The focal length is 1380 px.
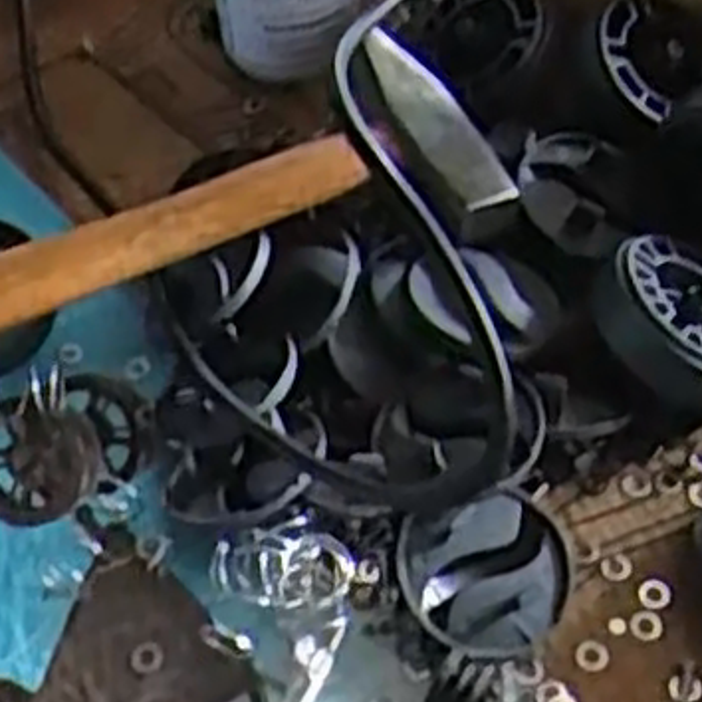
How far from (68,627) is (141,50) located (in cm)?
29.4

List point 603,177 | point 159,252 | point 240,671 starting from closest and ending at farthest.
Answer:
point 240,671, point 159,252, point 603,177

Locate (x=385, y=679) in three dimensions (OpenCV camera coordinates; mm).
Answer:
(11, 105, 446)

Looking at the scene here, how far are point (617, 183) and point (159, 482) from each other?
0.688ft

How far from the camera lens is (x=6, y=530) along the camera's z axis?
18.81 inches

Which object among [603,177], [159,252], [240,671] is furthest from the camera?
[603,177]

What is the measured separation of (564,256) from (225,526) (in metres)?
0.172

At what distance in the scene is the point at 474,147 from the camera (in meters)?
0.512

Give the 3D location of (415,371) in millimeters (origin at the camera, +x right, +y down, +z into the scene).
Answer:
(23, 7, 487)

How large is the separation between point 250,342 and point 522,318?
9.7 cm

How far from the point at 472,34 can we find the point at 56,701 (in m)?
0.311

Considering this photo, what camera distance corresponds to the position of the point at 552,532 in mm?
462

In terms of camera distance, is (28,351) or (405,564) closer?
(405,564)

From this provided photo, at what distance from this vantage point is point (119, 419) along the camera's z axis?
0.505 meters

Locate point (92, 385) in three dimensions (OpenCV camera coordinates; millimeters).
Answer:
(-97, 13, 517)

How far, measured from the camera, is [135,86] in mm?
626

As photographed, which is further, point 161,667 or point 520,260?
point 520,260

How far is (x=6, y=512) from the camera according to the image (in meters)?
0.484

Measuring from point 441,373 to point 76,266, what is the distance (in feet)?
0.434

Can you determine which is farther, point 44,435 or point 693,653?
point 44,435

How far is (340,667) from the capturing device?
0.446 meters

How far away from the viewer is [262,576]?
44.6cm

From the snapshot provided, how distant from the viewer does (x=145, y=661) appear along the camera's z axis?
1.464ft
